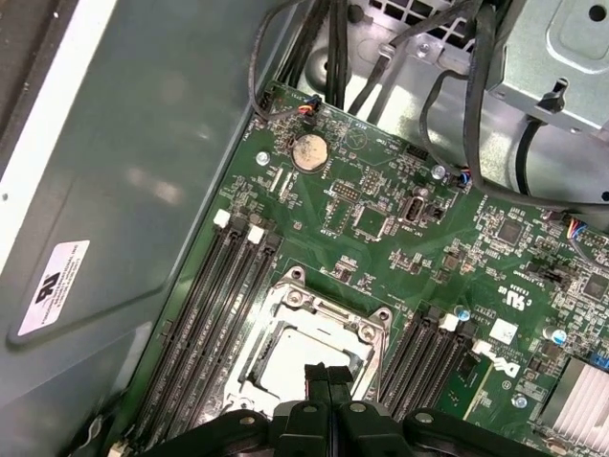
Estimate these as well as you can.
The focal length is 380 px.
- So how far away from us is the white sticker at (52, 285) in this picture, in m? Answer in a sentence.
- The white sticker at (52, 285) lies at roughly 0.113 metres from the camera.
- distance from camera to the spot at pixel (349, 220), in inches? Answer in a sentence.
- Seen from the camera, the spot at pixel (349, 220) lies at a depth of 8.6 inches.
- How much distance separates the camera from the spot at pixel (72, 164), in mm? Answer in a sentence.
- The z-distance from the camera to the spot at pixel (72, 164) is 97 millimetres.
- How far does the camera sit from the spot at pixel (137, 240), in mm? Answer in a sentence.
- From the lens, the spot at pixel (137, 240) is about 157 millimetres away.
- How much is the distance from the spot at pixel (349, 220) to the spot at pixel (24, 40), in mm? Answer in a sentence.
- A straight line from the spot at pixel (349, 220) to the spot at pixel (24, 40) would be 170 millimetres long.
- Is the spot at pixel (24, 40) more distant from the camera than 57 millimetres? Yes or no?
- Yes.
